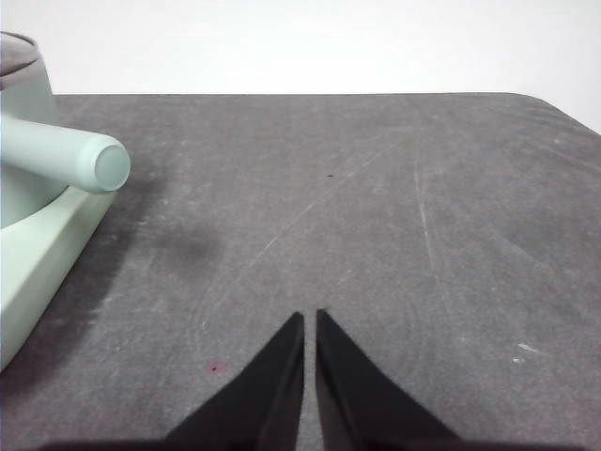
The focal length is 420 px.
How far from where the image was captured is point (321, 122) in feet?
1.935

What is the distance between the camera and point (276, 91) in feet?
2.285

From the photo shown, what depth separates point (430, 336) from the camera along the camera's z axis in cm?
27.3

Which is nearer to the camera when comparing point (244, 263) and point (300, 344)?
point (300, 344)

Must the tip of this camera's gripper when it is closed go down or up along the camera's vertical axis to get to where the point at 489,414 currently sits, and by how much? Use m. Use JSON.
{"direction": "down", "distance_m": 0.073}

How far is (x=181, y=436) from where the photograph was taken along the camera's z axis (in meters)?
0.067

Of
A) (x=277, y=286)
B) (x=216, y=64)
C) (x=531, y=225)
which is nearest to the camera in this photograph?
(x=277, y=286)

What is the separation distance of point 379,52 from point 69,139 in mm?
559

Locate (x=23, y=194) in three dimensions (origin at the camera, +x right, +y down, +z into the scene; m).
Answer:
(-0.180, -0.019, 0.269)

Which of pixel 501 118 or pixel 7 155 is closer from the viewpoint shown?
pixel 7 155

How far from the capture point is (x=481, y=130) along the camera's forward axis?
579 millimetres

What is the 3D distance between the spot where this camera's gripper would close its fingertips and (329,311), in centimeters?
17.0

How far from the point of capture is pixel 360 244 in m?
0.355

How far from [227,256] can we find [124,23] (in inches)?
18.97

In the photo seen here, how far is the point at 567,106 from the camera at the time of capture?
28.83 inches

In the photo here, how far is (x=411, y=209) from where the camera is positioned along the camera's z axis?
0.403 meters

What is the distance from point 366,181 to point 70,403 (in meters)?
0.322

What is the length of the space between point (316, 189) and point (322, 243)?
0.306ft

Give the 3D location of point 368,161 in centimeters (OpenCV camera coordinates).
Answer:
(7.0, -7.3, 48.9)

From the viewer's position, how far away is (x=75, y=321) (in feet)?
0.908

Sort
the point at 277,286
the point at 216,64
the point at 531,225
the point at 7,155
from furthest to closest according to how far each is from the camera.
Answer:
the point at 216,64, the point at 531,225, the point at 277,286, the point at 7,155

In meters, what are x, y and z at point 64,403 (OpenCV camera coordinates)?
(-0.131, 0.097, 0.228)

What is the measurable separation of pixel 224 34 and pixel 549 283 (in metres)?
0.559

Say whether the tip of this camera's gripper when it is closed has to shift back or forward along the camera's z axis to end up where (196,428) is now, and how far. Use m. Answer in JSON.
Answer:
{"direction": "back", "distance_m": 0.054}

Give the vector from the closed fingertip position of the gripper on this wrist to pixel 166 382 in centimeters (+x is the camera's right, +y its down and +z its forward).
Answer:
(-8.1, 6.0, 11.8)

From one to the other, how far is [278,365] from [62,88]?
0.736 m

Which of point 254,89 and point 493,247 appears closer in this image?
point 493,247
